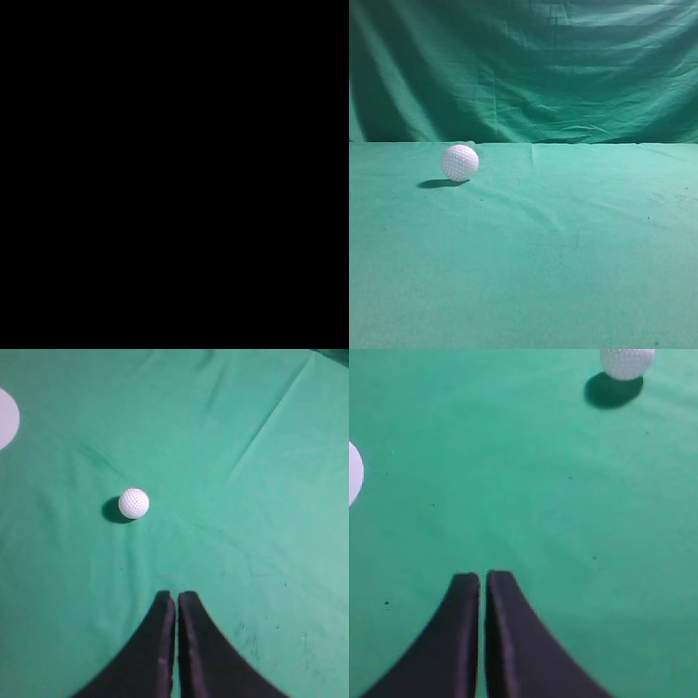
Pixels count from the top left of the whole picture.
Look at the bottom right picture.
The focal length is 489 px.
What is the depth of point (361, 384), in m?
0.417
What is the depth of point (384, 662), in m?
0.246
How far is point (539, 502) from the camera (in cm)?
30.9
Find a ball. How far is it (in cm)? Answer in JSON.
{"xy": [628, 354], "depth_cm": 35.9}
